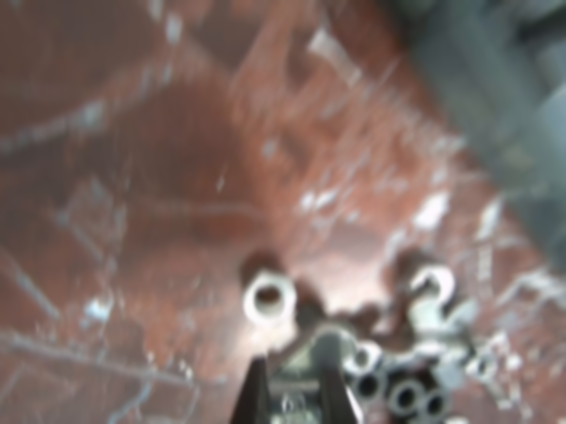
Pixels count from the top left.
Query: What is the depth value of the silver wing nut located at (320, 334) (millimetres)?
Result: 95
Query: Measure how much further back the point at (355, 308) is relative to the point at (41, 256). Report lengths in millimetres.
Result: 25
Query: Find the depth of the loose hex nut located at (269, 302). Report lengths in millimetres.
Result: 147
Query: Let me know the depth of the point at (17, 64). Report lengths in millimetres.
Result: 117
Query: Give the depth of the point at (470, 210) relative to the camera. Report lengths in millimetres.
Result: 155
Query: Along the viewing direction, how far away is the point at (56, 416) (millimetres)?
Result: 144
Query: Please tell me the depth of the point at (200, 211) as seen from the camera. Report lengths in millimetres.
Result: 136
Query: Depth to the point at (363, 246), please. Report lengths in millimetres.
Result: 150
